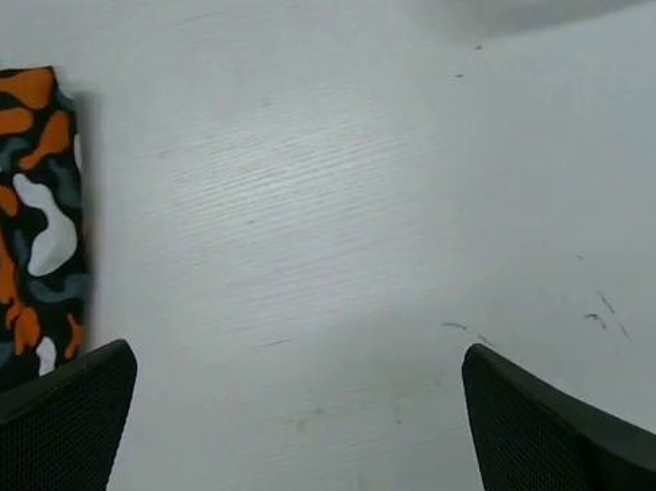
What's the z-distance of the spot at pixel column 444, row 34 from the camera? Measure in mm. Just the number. 384
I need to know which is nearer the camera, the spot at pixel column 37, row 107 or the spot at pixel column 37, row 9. spot at pixel column 37, row 107
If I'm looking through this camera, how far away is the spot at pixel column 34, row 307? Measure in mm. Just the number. 358
